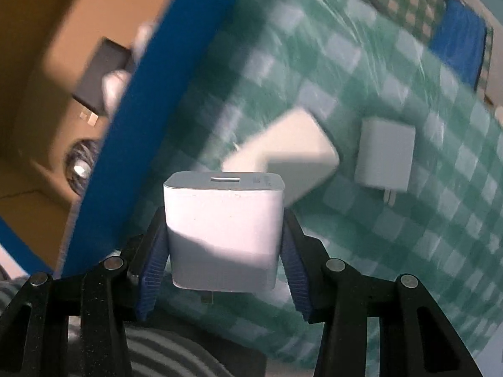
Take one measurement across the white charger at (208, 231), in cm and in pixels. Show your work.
True size: about 4.8 cm
Edge pixels: (167, 231), (281, 233)
Size in pixels = sqrt((281 - 167)^2 + (233 - 231)^2) = 114 px
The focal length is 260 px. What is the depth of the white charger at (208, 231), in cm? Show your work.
Distance = focal length * true size / size in pixels = 260 * 4.8 / 114 = 10.9 cm
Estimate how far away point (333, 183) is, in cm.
22.0
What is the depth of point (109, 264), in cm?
7.5
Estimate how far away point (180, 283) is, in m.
0.11
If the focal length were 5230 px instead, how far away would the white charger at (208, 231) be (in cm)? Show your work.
Distance = focal length * true size / size in pixels = 5230 * 4.8 / 114 = 220.2 cm
